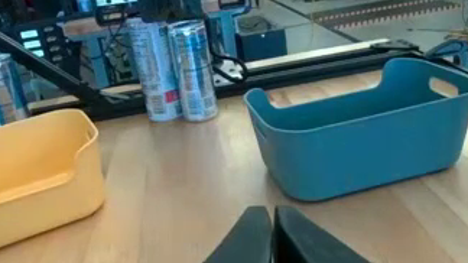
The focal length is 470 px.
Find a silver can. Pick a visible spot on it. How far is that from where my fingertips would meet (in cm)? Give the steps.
Where the fingertips would meet: pixel (272, 235), depth ~ 10.9 cm
Silver can: pixel (187, 32), depth ~ 58.3 cm
Forward = object depth - fingertip depth = 58.3 - 10.9 = 47.4 cm
Right of the fingertips ~ -6.0 cm
Down from the fingertips ~ -17.0 cm
Straight-line distance = sqrt(forward**2 + right**2 + down**2) = sqrt(47.4**2 + (-6.0)**2 + (-17.0)**2) = 50.7 cm
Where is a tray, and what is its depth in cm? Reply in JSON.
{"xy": [360, 140], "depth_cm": 39.9}
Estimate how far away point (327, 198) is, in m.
0.414
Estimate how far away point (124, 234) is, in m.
0.411
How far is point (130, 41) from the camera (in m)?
0.613
